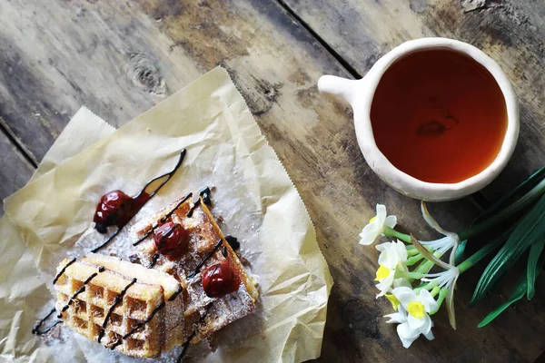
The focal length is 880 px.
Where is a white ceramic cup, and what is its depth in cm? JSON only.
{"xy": [365, 129], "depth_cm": 49.5}
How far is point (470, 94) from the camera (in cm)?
49.9
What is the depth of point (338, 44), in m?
0.554
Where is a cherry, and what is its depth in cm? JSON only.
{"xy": [113, 210], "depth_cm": 55.9}
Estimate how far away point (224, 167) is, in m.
0.558
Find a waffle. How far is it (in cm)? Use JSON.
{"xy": [189, 264], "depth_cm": 54.4}
